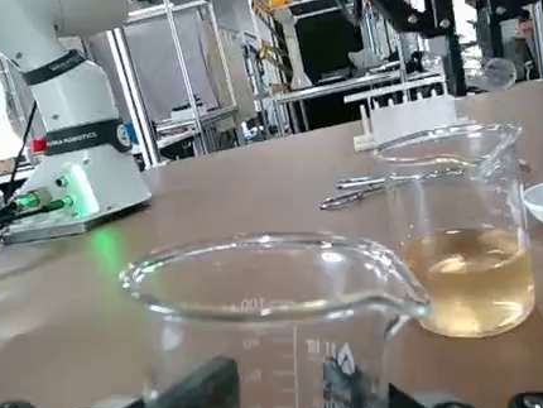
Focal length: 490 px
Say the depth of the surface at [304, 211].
22.2 in.
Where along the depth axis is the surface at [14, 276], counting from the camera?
23.3 in.
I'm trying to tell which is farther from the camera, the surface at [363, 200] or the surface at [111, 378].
The surface at [363, 200].
